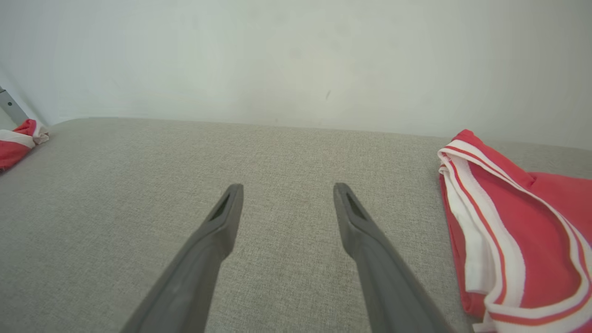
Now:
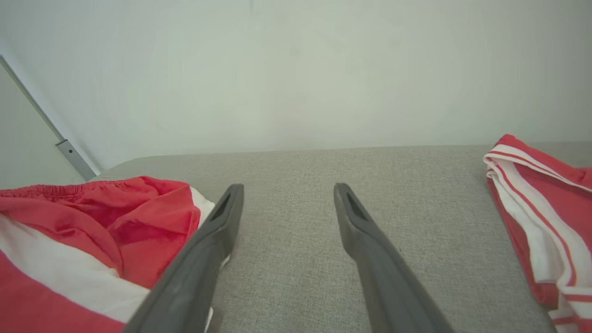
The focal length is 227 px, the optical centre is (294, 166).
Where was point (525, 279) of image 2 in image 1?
[457, 285]
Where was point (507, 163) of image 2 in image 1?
[461, 161]
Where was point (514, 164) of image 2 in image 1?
[468, 163]
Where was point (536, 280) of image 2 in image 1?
[467, 289]
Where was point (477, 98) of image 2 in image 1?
[447, 88]
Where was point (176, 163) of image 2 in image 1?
[120, 128]
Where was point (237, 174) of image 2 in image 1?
[184, 146]
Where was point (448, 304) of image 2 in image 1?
hidden
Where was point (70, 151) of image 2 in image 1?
[9, 103]
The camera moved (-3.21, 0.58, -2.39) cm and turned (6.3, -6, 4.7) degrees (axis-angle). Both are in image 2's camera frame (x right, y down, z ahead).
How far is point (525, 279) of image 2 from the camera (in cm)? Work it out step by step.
Match in image 1: (457, 285)
Lens distortion: too large to triangulate
Depth: about 15.0 cm
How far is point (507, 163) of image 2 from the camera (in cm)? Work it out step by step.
Match in image 1: (461, 161)
Lens distortion: too large to triangulate
Depth: about 20.5 cm
